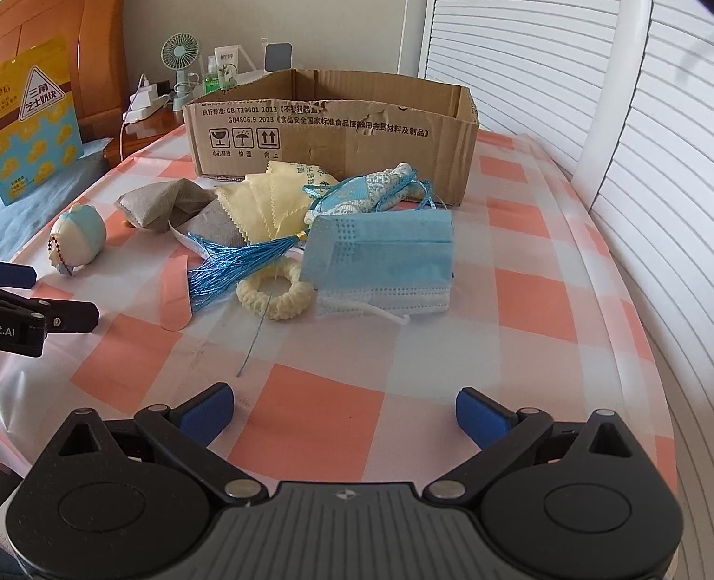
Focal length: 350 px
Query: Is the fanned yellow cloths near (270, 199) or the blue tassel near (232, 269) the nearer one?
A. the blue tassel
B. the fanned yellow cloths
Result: A
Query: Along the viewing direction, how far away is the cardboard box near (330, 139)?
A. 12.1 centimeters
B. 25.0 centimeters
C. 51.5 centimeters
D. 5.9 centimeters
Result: B
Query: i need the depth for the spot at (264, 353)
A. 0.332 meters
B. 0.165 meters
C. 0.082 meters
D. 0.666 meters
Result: B
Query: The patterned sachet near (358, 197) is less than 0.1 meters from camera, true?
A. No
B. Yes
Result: A
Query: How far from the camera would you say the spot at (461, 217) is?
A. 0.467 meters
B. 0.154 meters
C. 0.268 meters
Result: C
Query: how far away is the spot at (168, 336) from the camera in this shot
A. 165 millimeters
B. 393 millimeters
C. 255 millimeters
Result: A
